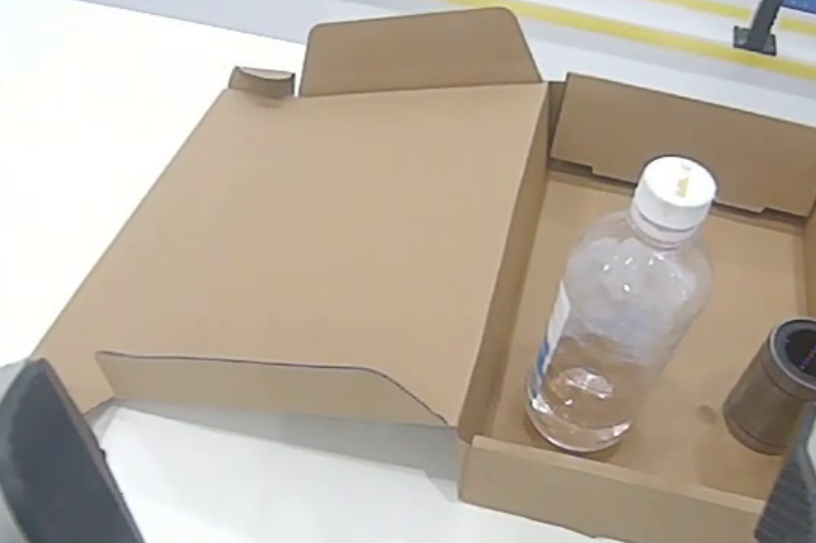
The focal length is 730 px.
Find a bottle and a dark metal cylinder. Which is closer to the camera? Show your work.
Bottle: pixel (634, 291), depth: about 31.6 cm
Dark metal cylinder: pixel (807, 358), depth: about 40.7 cm
Compare the depths: 31.6 < 40.7
Answer: bottle
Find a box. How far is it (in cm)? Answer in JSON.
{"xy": [352, 242], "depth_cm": 45.2}
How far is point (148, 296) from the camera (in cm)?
45.5
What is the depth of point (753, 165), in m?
0.523
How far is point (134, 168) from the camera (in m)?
0.543
